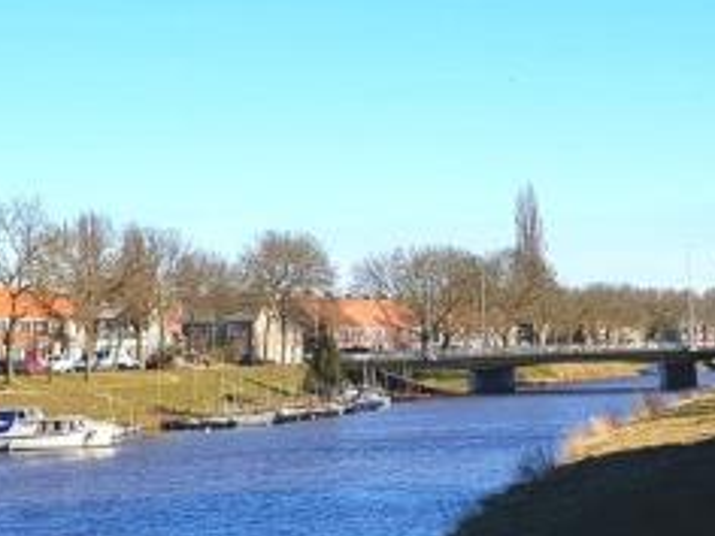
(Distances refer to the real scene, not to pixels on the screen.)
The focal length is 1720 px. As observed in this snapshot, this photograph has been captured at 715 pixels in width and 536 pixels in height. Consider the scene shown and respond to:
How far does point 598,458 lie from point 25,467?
34464 mm

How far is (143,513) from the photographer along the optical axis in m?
45.0

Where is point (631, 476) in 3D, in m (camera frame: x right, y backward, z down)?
(5.22, -32.64, 3.98)

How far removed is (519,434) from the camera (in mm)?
75256

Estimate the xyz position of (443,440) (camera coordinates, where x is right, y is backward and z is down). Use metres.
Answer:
(3.74, -74.34, 7.47)

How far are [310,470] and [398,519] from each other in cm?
1931

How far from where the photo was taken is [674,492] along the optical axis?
27864 millimetres

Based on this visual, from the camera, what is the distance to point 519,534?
27617mm

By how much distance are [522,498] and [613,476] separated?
2.33 meters

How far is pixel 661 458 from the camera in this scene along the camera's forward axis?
3627 centimetres

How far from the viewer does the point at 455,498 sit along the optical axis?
4481cm

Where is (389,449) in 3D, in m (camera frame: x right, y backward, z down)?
(1.29, -69.41, 7.33)

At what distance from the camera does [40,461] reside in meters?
73.4

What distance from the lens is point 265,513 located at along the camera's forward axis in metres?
43.2

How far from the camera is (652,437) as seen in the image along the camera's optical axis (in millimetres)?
48004
